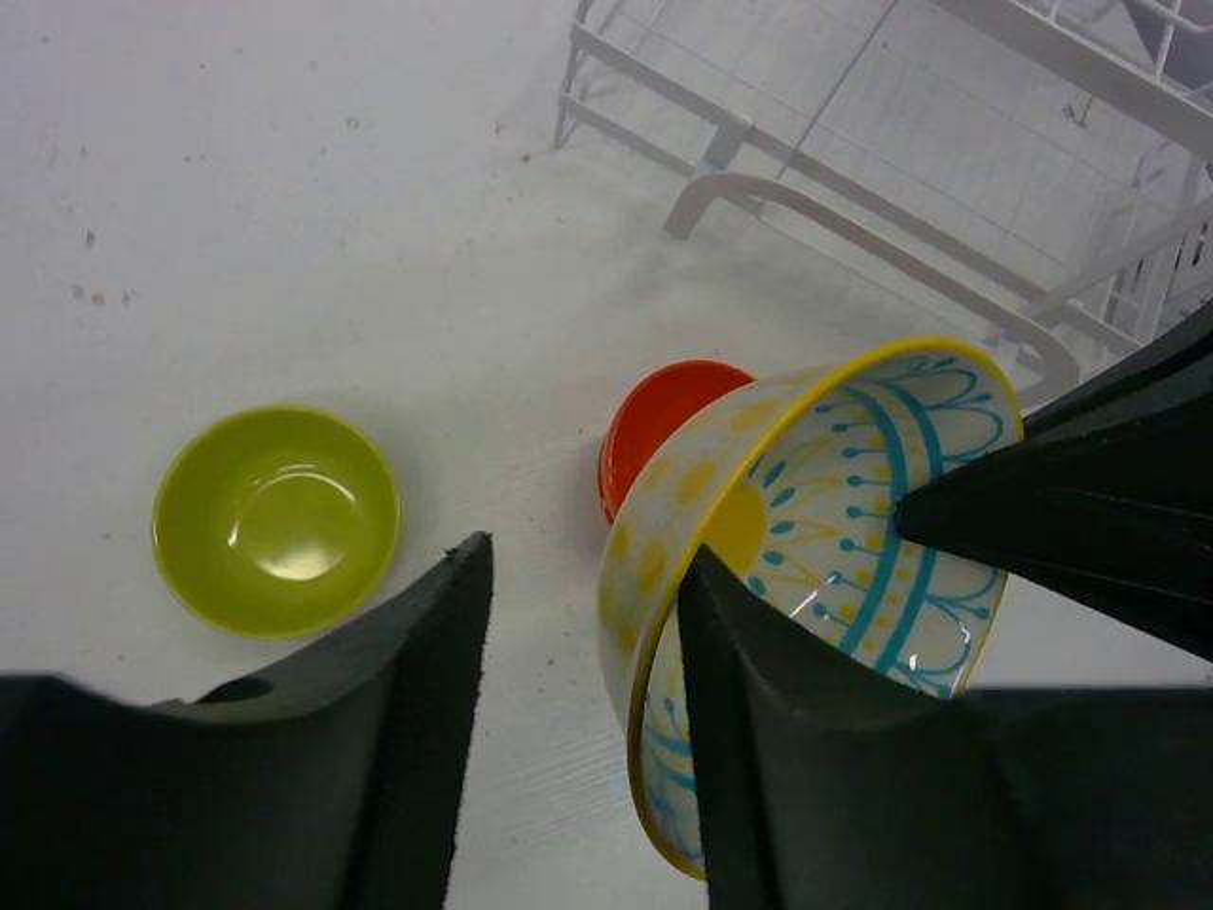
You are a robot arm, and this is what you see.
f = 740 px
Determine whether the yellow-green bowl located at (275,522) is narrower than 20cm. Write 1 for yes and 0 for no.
1
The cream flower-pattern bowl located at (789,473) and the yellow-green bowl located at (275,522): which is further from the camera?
the yellow-green bowl
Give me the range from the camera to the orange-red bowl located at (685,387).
38.7cm from the camera.
